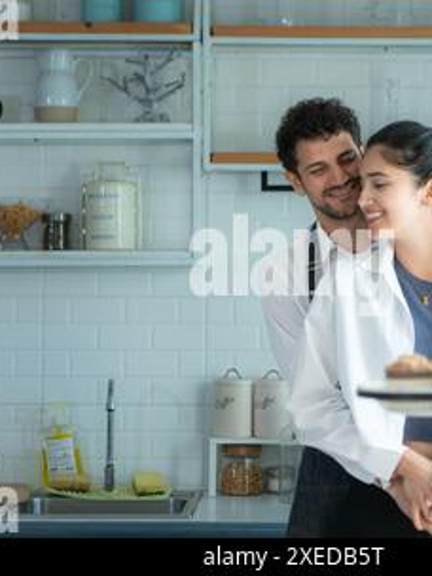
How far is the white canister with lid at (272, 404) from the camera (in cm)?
592.3
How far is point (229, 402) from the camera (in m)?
5.84
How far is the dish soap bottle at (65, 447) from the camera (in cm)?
544.5
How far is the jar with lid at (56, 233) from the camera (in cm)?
565.7
